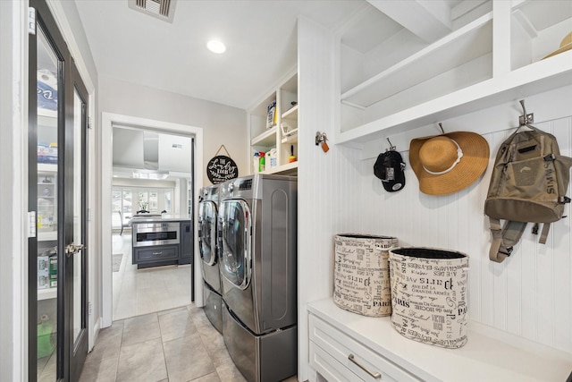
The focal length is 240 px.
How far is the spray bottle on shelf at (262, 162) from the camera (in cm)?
286.7
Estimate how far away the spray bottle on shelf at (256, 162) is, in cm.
294.3
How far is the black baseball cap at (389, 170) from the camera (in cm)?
170.1
